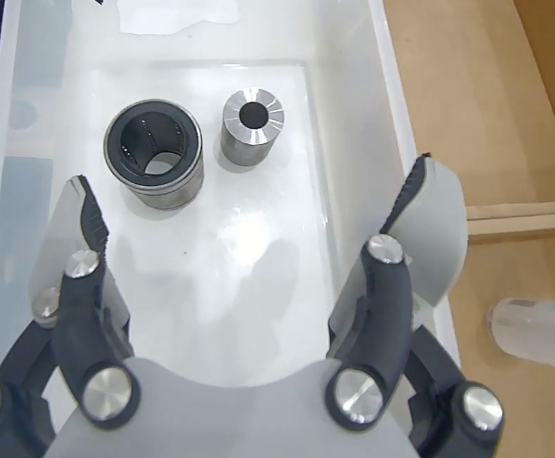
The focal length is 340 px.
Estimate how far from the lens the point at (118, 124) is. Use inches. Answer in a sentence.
I'd estimate 6.5 inches.
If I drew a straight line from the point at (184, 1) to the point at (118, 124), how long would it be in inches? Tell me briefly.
About 3.5 inches apart.
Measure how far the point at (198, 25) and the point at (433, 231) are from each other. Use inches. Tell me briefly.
About 7.8 inches.
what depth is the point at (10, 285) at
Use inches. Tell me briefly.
5.4 inches.
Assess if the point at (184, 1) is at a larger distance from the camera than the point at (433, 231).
Yep
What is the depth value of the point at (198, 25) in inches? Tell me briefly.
Depth: 7.9 inches.
